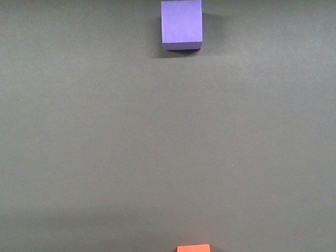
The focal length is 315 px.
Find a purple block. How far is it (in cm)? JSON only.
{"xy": [183, 24], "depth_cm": 47.2}
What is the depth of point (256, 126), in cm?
55.2
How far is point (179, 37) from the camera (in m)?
0.476
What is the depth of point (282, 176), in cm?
56.7
